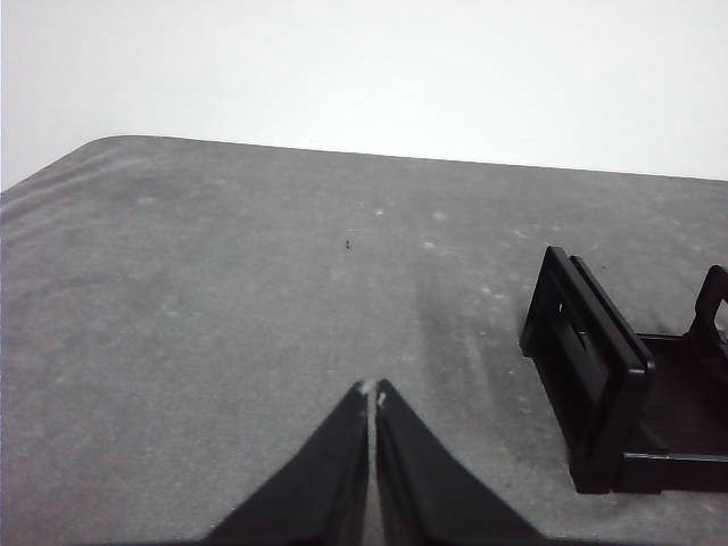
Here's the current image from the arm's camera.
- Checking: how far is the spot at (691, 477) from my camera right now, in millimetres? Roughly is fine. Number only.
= 262
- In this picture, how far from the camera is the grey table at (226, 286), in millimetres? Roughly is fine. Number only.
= 407
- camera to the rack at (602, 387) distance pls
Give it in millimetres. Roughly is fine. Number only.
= 251
